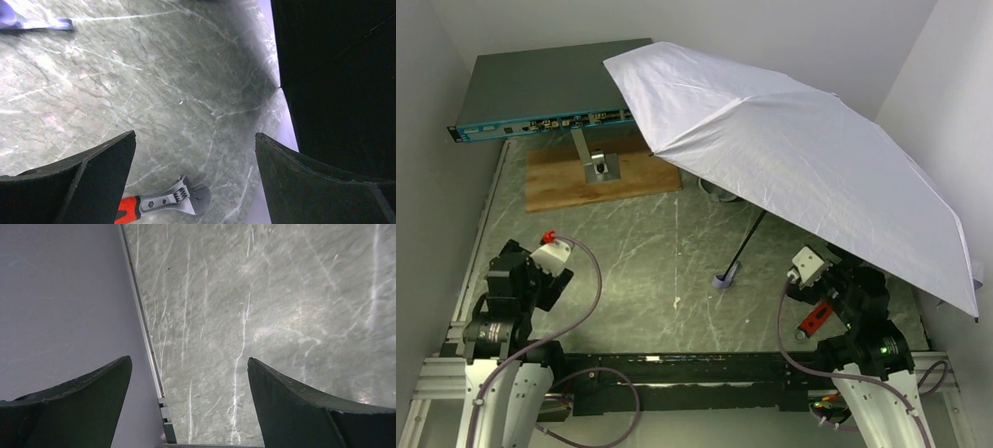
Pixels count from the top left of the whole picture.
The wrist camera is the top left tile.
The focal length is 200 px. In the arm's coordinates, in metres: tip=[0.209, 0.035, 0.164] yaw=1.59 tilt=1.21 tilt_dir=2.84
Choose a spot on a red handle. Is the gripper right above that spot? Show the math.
Red handle: at (127, 209)
Spot straight below the gripper: (121, 145)
Error right in the image ≈ 0.009 m
Error up in the image ≈ -0.079 m
Image right, in the arm's axes = (cos(yaw), sin(yaw)) = (cos(1.59), sin(1.59)) = (-0.019, 1.000)
Image up, in the arm's axes = (-sin(yaw), cos(yaw)) = (-1.000, -0.019)
Move = error right × image right + error up × image up = 0.009 × (-0.019, 1.000) + (-0.079) × (-1.000, -0.019) = (0.079, 0.011) m
New position = tip + move = (0.209, 0.035) + (0.079, 0.011) = (0.288, 0.046) m
Length of the move = √(0.079² + 0.011²) = 0.080 m
Lined up (within 0.02 m)? 0.080 ≥ 0.02, so no
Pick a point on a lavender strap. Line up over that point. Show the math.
Lavender strap: at (33, 22)
Spot straight below the gripper: (121, 145)
Error right in the image ≈ -0.112 m
Error up in the image ≈ 0.136 m
Image right, in the arm's axes = (cos(yaw), sin(yaw)) = (cos(1.59), sin(1.59)) = (-0.019, 1.000)
Image up, in the arm's axes = (-sin(yaw), cos(yaw)) = (-1.000, -0.019)
Move = error right × image right + error up × image up = -0.112 × (-0.019, 1.000) + 0.136 × (-1.000, -0.019) = (-0.134, -0.115) m
New position = tip + move = (0.209, 0.035) + (-0.134, -0.115) = (0.075, -0.080) m
Length of the move = √((-0.134)² + (-0.115)²) = 0.177 m
Already lined up (within 0.02 m)? 0.177 ≥ 0.02, so no
